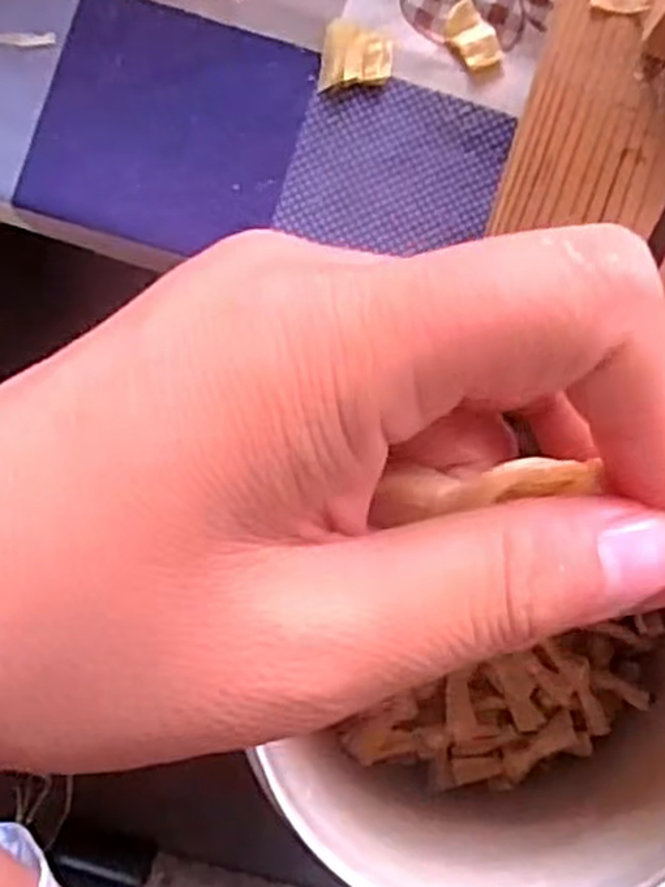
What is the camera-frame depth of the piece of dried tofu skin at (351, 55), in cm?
28.7
